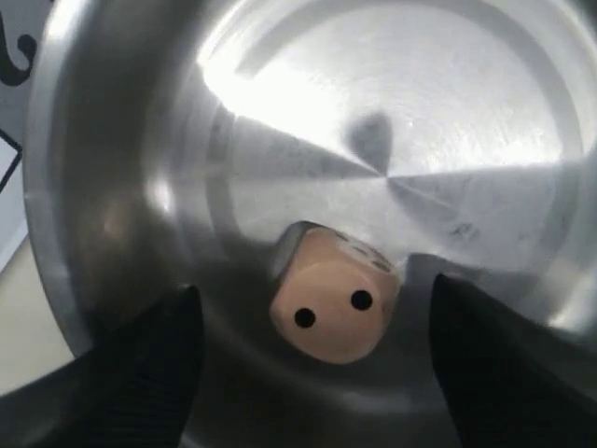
**How far is point 340,17 from where the picture was taken (inches)? Reply in plain English.**
It's roughly 5.5 inches from the lens.

**What's the z-distance of point 336,371 from the camera (inches)? Reply in plain English.**
Its depth is about 5.9 inches.

**I'm wondering how far point 31,296 is from point 411,365. In inches, please. Reply in plain English.**
I'd say 5.1 inches.

**please estimate depth for the die located at 330,299
In inches, please. Reply in plain English.**
4.7 inches from the camera.

**Is the distance from the camera to point 31,296 greater than the distance to point 101,426?**
yes

**Compute the depth of point 310,51 in camera coordinates. In inches, please. Reply in plain English.**
Depth: 5.5 inches.

